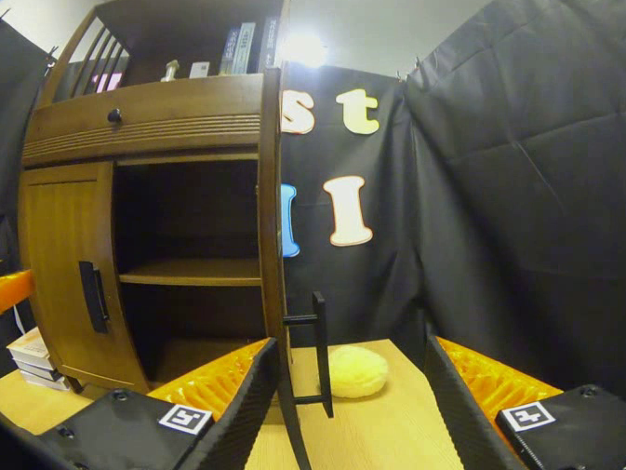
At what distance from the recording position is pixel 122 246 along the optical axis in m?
0.474

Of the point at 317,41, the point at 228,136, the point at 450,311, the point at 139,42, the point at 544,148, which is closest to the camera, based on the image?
the point at 228,136

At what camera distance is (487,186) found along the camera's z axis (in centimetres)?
76.5

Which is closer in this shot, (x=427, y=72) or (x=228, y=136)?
(x=228, y=136)

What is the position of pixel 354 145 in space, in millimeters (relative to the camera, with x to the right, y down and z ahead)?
(187, -466, 1310)

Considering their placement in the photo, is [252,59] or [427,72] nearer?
[252,59]

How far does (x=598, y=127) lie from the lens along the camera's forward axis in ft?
1.171

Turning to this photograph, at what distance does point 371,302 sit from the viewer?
1.322m

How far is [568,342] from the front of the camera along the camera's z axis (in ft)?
1.518

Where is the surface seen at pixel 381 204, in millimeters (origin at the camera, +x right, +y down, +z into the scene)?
(310, -156, 1318)

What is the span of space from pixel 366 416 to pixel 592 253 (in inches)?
24.73

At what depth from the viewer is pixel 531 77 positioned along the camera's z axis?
1.690ft

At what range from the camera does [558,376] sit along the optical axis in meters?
0.474

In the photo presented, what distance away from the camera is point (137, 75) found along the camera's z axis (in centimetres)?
71.4

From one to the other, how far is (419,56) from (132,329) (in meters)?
1.817

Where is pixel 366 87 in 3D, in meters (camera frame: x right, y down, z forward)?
(0.260, -0.863, 1.350)

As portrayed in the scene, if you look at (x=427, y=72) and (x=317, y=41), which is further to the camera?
(x=317, y=41)

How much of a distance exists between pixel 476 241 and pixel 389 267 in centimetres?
51.3

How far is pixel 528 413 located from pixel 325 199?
1.248 m

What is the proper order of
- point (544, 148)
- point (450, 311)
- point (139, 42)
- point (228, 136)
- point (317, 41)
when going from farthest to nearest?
point (317, 41) > point (450, 311) > point (139, 42) > point (544, 148) > point (228, 136)

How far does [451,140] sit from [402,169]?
0.380 m

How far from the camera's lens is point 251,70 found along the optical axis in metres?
0.573

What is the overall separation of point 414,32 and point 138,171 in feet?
5.521
